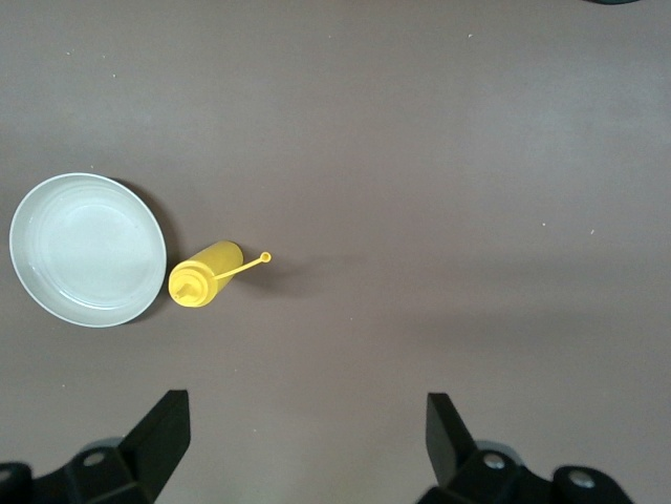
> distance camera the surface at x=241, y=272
21.1 in
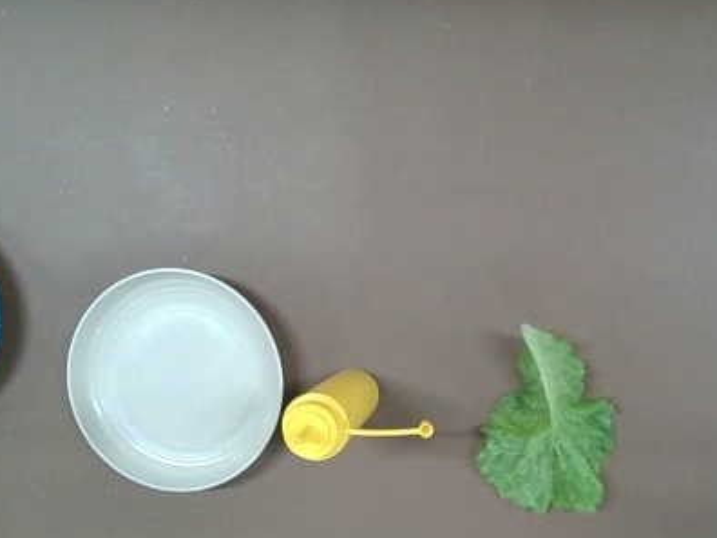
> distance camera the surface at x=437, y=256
23.9 in
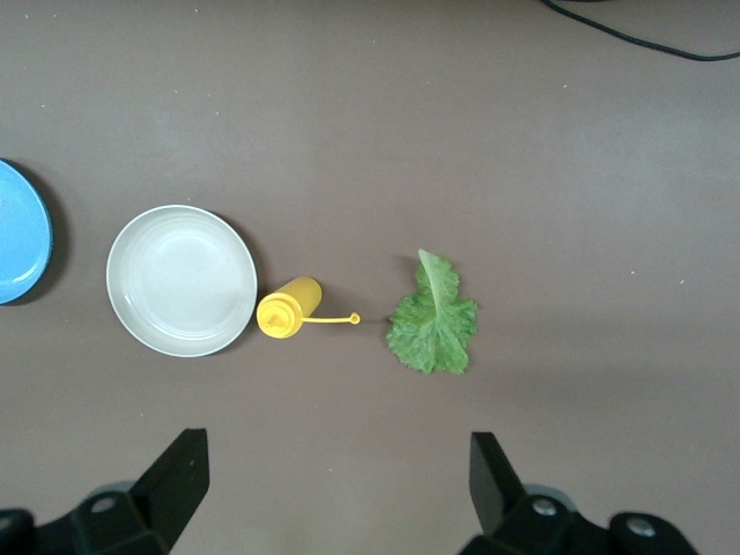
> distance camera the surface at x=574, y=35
21.1 in
